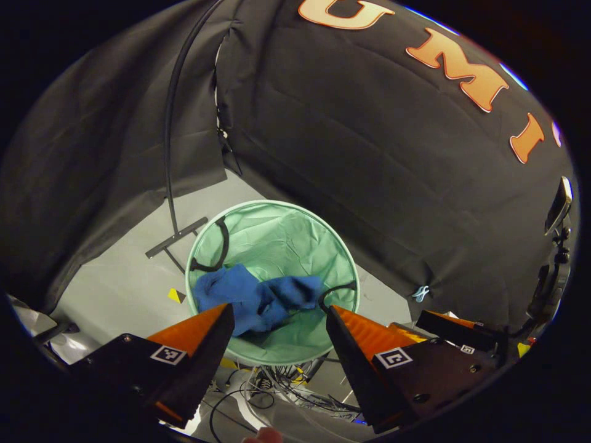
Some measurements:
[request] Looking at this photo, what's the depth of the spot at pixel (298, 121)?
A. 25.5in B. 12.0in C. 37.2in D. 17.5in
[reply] A.
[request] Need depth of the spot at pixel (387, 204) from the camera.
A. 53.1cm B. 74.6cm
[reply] B.
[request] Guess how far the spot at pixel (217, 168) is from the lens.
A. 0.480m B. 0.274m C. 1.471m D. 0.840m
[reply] D.
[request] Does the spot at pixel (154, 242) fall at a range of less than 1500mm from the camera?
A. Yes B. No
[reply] A.
